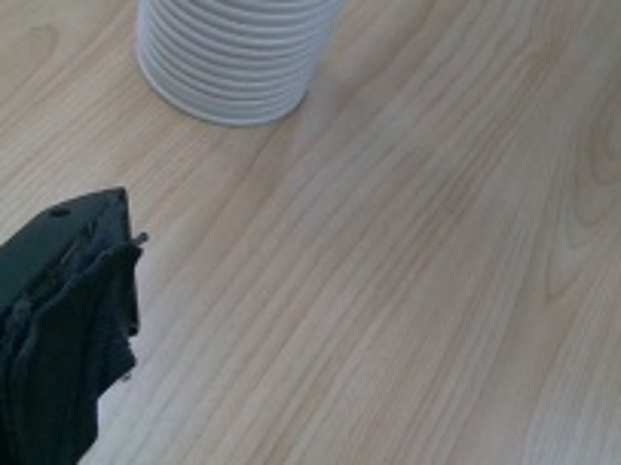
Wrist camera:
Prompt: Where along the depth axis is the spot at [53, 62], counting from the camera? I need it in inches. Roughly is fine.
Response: About 10 inches

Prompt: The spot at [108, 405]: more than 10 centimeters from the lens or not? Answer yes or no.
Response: Yes

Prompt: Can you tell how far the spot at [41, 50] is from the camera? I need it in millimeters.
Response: About 256 millimeters

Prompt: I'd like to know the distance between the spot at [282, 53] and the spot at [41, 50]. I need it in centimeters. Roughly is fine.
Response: About 10 centimeters

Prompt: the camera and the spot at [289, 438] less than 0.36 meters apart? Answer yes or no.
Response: Yes

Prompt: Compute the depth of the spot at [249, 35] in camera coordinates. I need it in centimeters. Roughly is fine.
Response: About 22 centimeters

